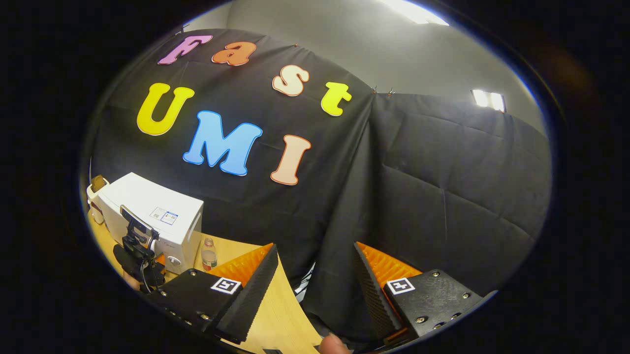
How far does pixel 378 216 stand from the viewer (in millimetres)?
668

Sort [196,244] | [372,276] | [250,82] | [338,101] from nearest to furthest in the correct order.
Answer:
[372,276] → [196,244] → [250,82] → [338,101]

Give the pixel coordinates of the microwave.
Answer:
(147, 206)

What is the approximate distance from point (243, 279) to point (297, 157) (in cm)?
73.8

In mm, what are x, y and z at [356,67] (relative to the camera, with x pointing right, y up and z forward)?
(321, 1036, 915)

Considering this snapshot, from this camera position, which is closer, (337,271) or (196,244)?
(196,244)

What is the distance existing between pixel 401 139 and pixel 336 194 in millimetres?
493

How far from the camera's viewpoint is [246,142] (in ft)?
2.138

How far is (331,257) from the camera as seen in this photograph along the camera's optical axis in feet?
2.265

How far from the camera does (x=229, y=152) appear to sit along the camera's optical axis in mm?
624

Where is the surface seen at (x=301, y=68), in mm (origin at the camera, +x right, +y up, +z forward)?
(-83, 715, 667)

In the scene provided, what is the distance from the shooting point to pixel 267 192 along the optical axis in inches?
29.50

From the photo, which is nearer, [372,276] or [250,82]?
[372,276]

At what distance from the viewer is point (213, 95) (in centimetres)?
50.0

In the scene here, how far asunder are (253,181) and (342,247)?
1.827 feet

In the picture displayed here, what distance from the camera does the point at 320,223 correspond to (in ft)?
2.873

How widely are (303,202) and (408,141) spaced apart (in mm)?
677

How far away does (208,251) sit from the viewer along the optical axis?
1.213 ft
